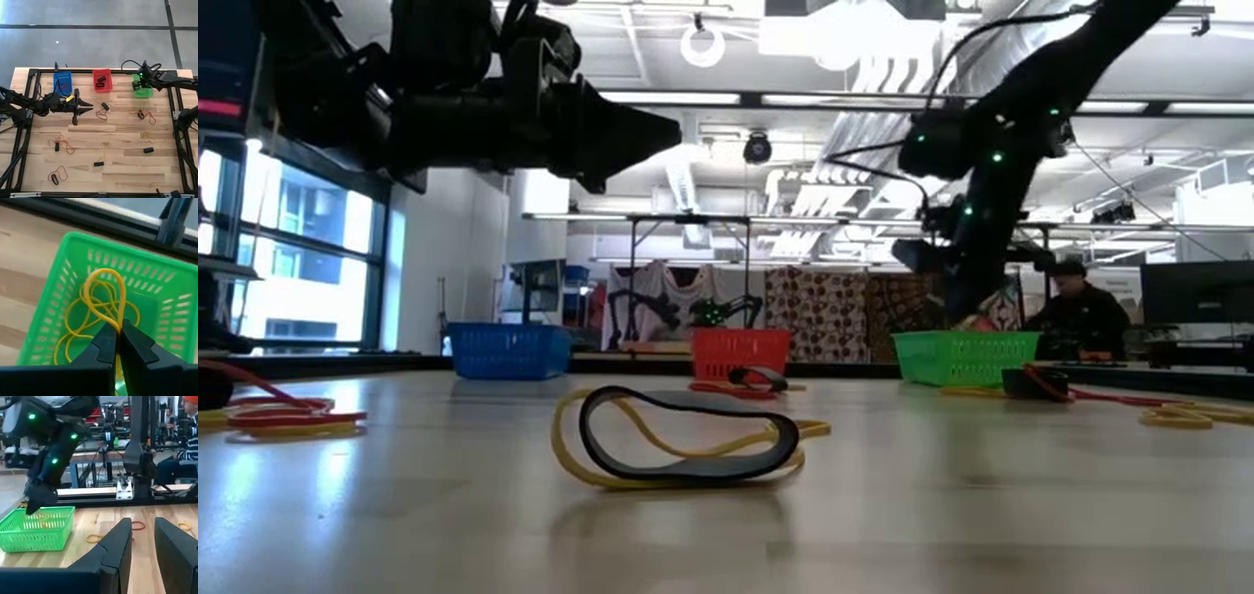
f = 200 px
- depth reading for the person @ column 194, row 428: 61 inches.
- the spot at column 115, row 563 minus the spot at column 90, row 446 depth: -70 inches.
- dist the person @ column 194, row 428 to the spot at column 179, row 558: 69 inches.
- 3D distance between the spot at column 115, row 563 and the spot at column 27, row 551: 17 inches.
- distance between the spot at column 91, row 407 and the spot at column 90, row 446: 58 inches.
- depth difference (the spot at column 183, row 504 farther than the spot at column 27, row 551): 5 inches.
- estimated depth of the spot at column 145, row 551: 16 inches.
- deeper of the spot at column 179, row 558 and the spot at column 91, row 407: The spot at column 91, row 407.
